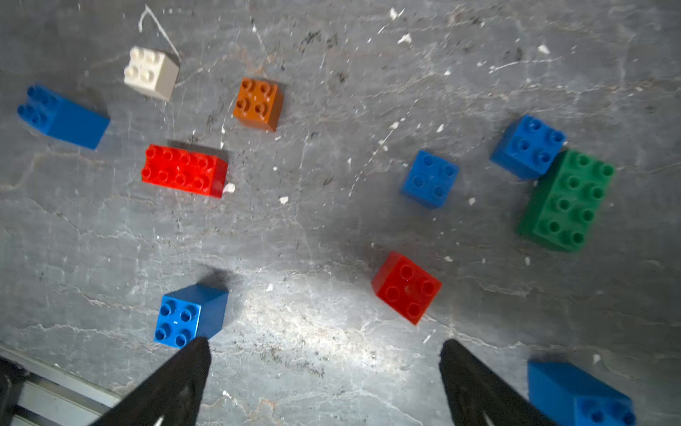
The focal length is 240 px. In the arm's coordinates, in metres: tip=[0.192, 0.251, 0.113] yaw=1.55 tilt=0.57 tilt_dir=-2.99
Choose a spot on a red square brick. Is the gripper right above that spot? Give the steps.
Red square brick: pixel (406, 287)
Going straight down, the gripper lands at: (342, 292)
Gap right in the picture ≈ 0.044 m
Gap up in the picture ≈ 0.012 m
Picture right, in the arm's axes = (cos(yaw), sin(yaw)) = (cos(1.55), sin(1.55)) = (0.021, 1.000)
Picture up, in the arm's axes = (-sin(yaw), cos(yaw)) = (-1.000, 0.021)
Move = gap right × picture right + gap up × picture up = 0.044 × (0.021, 1.000) + 0.012 × (-1.000, 0.021) = (-0.011, 0.044) m
Target = tip + move = (0.192, 0.251) + (-0.011, 0.044) = (0.181, 0.295) m
Distance to move = √((-0.011)² + 0.044²) = 0.045 m
Lined up (within 0.02 m)? 0.045 ≥ 0.02, so no
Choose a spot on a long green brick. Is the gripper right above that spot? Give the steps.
Long green brick: pixel (567, 201)
Going straight down, the gripper lands at: (342, 292)
Gap right in the picture ≈ 0.157 m
Gap up in the picture ≈ 0.066 m
Picture right, in the arm's axes = (cos(yaw), sin(yaw)) = (cos(1.55), sin(1.55)) = (0.021, 1.000)
Picture up, in the arm's axes = (-sin(yaw), cos(yaw)) = (-1.000, 0.021)
Move = gap right × picture right + gap up × picture up = 0.157 × (0.021, 1.000) + 0.066 × (-1.000, 0.021) = (-0.063, 0.158) m
Target = tip + move = (0.192, 0.251) + (-0.063, 0.158) = (0.129, 0.409) m
Distance to move = √((-0.063)² + 0.158²) = 0.170 m
Lined up (within 0.02 m)? 0.170 ≥ 0.02, so no
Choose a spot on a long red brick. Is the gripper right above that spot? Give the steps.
Long red brick: pixel (184, 170)
Going straight down, the gripper lands at: (342, 292)
Gap right in the picture ≈ -0.133 m
Gap up in the picture ≈ 0.092 m
Picture right, in the arm's axes = (cos(yaw), sin(yaw)) = (cos(1.55), sin(1.55)) = (0.021, 1.000)
Picture up, in the arm's axes = (-sin(yaw), cos(yaw)) = (-1.000, 0.021)
Move = gap right × picture right + gap up × picture up = -0.133 × (0.021, 1.000) + 0.092 × (-1.000, 0.021) = (-0.095, -0.131) m
Target = tip + move = (0.192, 0.251) + (-0.095, -0.131) = (0.097, 0.120) m
Distance to move = √((-0.095)² + (-0.131)²) = 0.162 m
Lined up (within 0.02 m)? 0.162 ≥ 0.02, so no
